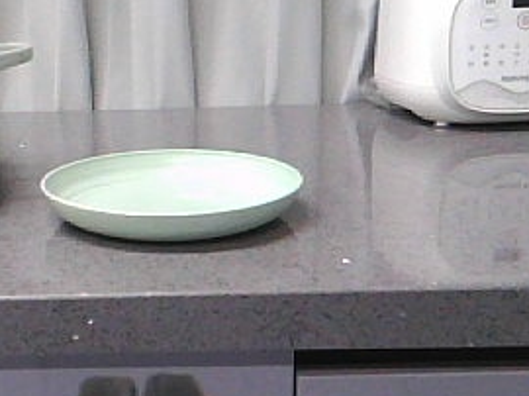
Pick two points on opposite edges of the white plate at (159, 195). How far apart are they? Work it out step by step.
True size ≈ 18.9 cm
Endpoints: (46, 195), (294, 195)
Size in the image = 294 - 46 = 248 px
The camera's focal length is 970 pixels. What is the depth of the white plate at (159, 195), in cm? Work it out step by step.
Distance from the camera = focal length * true size / size in the image = 970 * 18.9 / 248 = 73.9 cm
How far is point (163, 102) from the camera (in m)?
1.204
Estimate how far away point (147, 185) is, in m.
0.792
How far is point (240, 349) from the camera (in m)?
0.597
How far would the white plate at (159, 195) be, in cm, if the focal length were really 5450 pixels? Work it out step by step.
Distance from the camera = focal length * true size / size in the image = 5450 * 18.9 / 248 = 415.3 cm
